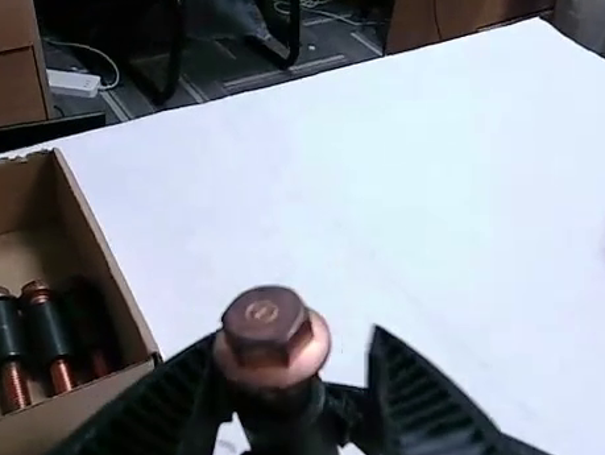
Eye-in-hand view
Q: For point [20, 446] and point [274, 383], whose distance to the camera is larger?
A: point [20, 446]
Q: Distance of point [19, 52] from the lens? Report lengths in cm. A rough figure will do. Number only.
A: 117
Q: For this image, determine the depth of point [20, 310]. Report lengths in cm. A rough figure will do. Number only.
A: 30
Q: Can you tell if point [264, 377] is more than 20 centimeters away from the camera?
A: No
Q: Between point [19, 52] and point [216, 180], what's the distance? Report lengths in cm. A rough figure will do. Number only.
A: 93
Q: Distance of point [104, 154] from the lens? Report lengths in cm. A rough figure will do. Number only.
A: 44
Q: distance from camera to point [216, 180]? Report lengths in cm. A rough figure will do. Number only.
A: 44
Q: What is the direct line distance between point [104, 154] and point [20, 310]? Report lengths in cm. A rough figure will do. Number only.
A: 17
